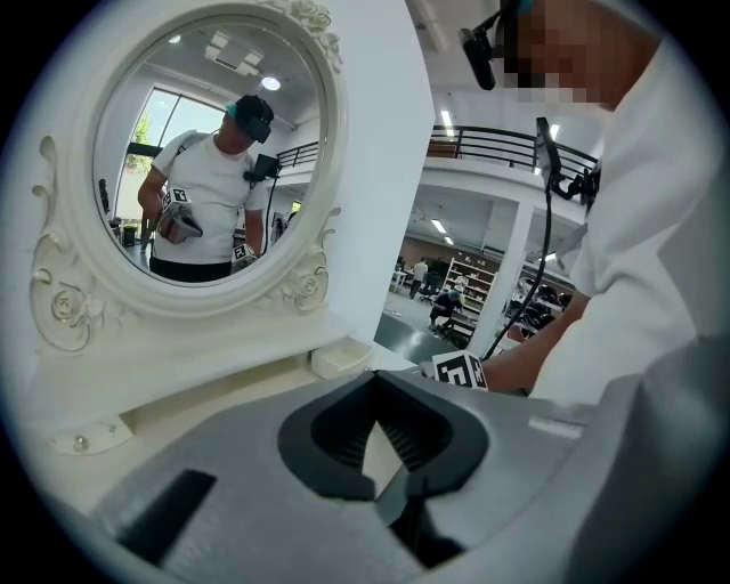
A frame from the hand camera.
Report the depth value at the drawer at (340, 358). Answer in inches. 15.9in
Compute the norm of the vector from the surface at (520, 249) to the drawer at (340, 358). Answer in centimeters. 288.7cm
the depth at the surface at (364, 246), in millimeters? 652mm
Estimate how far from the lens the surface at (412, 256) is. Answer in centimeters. 503.2cm
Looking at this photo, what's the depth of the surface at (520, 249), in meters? 1.987m
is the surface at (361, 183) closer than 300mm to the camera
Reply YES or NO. NO
